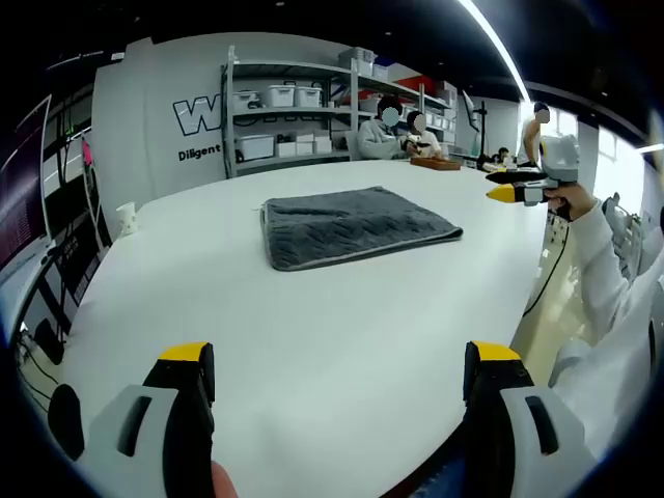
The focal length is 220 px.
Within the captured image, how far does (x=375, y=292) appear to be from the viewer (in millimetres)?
261

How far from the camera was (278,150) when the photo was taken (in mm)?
2331

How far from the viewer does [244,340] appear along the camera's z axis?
19.2cm

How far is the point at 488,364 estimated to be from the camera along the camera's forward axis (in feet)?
0.229

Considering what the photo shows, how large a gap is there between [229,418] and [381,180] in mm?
862

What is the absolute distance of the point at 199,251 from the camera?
34.8 cm

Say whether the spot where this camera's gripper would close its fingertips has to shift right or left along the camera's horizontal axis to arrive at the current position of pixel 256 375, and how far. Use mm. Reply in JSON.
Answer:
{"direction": "left", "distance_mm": 67}

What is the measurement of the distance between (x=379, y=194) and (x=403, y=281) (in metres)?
0.363

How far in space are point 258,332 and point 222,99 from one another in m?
2.816

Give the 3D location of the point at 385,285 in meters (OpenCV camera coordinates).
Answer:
(0.062, 0.047, 0.271)

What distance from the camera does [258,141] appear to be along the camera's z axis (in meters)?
2.113

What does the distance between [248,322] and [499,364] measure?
22.5 centimetres

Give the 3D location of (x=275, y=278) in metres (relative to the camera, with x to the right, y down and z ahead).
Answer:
(-0.081, 0.040, 0.286)

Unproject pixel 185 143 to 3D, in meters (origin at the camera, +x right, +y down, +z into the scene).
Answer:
(-1.734, -1.207, 1.875)

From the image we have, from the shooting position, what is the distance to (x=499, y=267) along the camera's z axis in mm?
297

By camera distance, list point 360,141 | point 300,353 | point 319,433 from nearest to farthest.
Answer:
point 319,433, point 300,353, point 360,141

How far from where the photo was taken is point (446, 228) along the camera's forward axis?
0.394 m

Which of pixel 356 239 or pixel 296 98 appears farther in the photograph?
pixel 296 98

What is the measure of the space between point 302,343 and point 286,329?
25 mm

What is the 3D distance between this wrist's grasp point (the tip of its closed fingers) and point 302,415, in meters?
0.080

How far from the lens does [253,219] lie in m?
0.478

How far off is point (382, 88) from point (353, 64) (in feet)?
3.071

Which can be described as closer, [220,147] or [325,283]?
[325,283]

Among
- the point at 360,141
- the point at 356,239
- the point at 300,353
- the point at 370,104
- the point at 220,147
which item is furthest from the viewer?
the point at 370,104

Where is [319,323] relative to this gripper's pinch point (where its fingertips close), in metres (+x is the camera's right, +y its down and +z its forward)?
(-0.015, 0.027, 0.095)

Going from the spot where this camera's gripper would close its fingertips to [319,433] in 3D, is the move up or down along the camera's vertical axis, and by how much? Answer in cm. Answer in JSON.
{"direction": "down", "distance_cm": 8.3}
